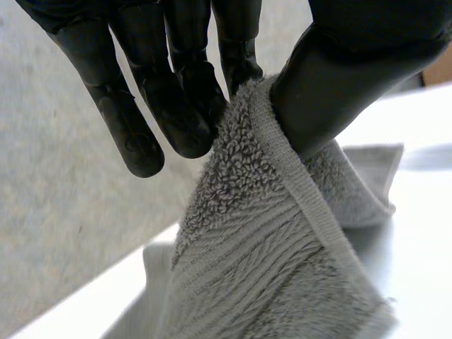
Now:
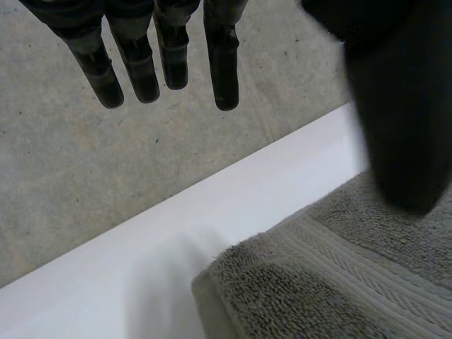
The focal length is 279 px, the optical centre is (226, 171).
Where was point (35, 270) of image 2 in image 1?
out of view
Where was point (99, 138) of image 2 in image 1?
[23, 236]
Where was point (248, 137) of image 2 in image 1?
[166, 213]
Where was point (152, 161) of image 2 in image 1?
[77, 248]
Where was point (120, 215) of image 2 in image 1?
[47, 302]
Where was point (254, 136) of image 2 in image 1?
[171, 211]
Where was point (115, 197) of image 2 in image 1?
[42, 286]
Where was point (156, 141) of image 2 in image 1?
[80, 230]
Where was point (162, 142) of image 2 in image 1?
[85, 230]
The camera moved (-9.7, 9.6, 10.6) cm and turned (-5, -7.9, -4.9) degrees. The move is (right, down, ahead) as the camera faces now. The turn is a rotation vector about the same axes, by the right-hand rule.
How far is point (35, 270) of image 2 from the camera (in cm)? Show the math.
In image 1: out of view, so can't triangulate
Estimated depth ≈ 42.8 cm
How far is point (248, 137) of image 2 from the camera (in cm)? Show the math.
In image 1: (166, 213)
Lens distortion: small
With the camera's turn undone = (166, 213) rotated by (5, 7.9, 4.9) degrees = (203, 184)
Disparity in y = 184 − 137 = 47 px
Pixels from centre = 184 − 171 = 13 px
Depth = (focal length × move down − pixels from centre × move ahead) / disparity = (279 × 9.6 − 13 × 10.6) / 47 = (2678.4 − 137.8) / 47 = 2540.6 / 47 = 54.1 cm
